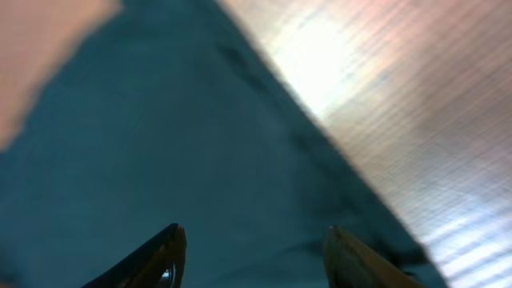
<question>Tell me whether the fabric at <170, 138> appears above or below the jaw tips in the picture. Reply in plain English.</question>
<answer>In the picture, the fabric at <170, 138> is above the jaw tips.</answer>
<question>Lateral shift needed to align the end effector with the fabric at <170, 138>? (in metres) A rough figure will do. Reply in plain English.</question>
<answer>I'd say 0.07 m left.</answer>
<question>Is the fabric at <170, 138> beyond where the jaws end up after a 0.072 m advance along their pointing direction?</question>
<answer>Yes.</answer>
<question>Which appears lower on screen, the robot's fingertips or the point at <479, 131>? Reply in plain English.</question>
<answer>The robot's fingertips are lower in the image.</answer>
